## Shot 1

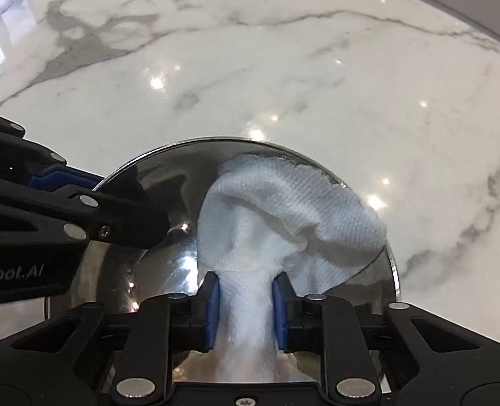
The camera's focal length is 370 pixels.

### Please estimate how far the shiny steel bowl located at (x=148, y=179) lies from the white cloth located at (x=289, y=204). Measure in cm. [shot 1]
5.5cm or so.

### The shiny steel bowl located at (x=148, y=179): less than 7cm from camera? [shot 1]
No.

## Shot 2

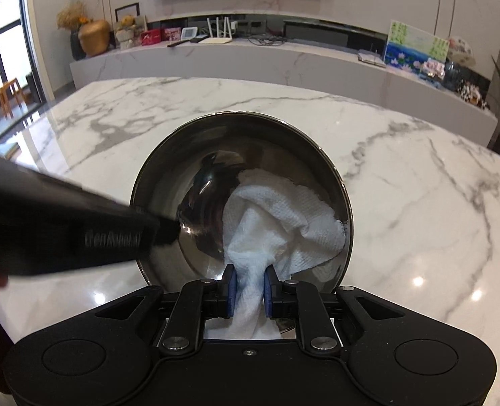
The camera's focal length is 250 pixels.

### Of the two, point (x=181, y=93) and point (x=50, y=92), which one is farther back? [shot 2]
Probably point (x=50, y=92).

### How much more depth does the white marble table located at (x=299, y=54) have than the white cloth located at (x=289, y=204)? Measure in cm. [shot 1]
Just about 14.7cm.

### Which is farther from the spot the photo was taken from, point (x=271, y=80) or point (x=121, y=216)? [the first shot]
Probably point (x=271, y=80).

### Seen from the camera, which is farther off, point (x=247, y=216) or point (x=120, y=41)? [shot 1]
Point (x=120, y=41), it's more distant.

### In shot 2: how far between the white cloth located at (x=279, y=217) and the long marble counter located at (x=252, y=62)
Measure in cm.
Close to 140.7cm.

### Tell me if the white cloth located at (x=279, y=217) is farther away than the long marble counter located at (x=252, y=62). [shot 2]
No.

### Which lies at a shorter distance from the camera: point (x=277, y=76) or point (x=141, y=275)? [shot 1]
Point (x=141, y=275) is closer to the camera.

